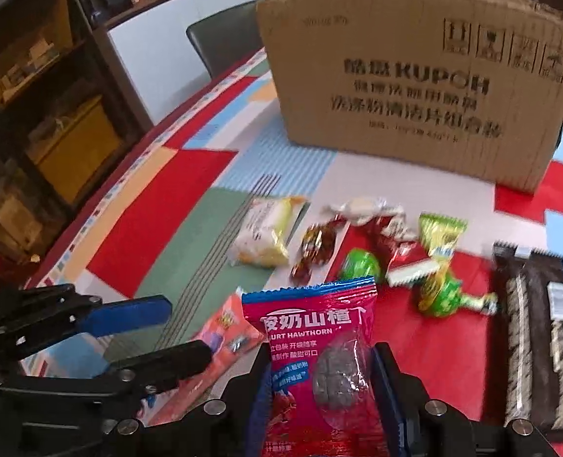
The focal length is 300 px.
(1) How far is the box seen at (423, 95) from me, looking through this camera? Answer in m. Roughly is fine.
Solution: 0.18 m.
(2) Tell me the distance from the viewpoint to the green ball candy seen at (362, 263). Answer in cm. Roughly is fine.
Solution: 17 cm.
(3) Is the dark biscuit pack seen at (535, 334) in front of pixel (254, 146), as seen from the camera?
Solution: Yes.
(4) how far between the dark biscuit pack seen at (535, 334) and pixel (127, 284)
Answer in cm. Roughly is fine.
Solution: 31 cm.
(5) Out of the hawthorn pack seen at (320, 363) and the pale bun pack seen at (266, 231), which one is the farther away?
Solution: The pale bun pack.
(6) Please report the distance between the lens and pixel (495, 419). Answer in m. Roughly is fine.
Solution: 0.11 m.
